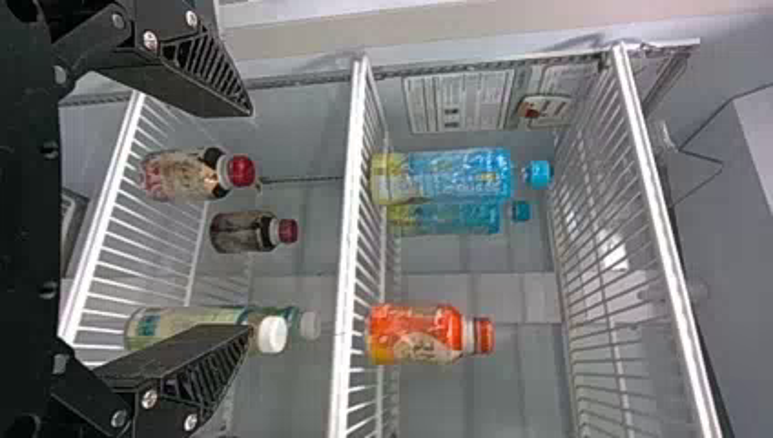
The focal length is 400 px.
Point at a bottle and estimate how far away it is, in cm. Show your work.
Pixel: (427, 334)
Endpoints: (369, 333), (493, 333)
Span in the image = 493 - 369 = 124 px
Actual span ≈ 12.8 cm
Depth = focal length × actual span / span in the image = 400 × 12.8 / 124 = 41.3 cm
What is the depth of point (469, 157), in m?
0.445
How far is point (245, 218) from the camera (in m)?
0.602
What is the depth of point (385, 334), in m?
0.404
